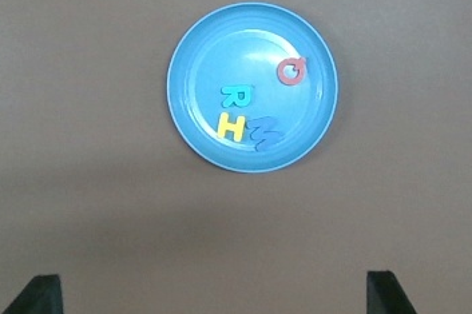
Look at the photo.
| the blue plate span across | 197 mm. |
